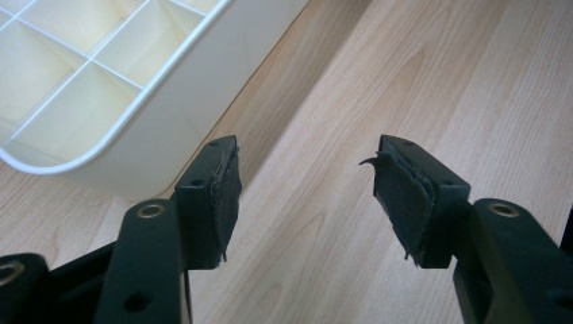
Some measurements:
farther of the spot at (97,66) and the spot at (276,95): spot at (276,95)
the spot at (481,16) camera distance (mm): 227
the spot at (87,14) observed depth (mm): 207
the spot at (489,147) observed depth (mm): 189
